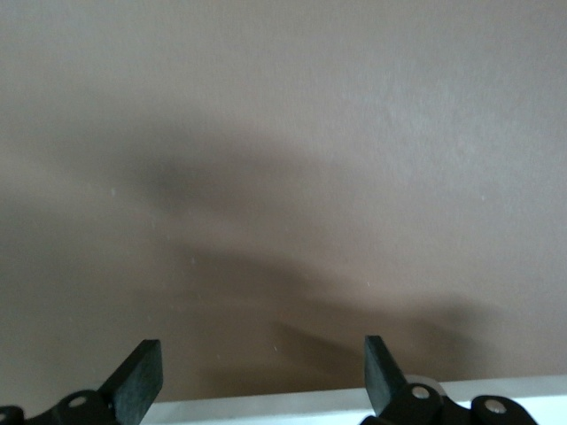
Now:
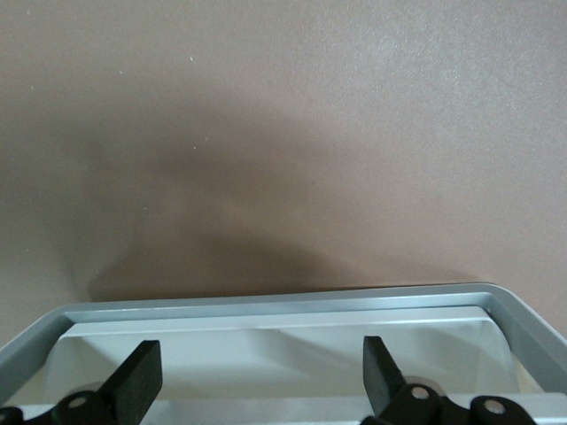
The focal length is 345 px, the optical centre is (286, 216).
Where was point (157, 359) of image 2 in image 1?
on the gripper
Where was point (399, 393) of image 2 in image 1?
on the gripper
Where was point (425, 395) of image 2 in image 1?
on the gripper
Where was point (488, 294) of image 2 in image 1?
out of view
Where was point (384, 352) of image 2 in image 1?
on the gripper
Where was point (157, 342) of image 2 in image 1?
on the gripper
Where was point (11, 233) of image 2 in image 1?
out of view
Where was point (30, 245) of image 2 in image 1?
out of view
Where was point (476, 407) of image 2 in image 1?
on the gripper
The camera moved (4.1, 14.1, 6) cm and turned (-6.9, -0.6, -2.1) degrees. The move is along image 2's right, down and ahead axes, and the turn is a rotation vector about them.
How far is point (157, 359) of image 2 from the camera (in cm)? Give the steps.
In image 1: it moves with the camera, so can't triangulate
Estimated depth ≈ 14.6 cm
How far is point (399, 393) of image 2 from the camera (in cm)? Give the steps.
In image 1: it moves with the camera, so can't triangulate
Estimated depth ≈ 10.7 cm
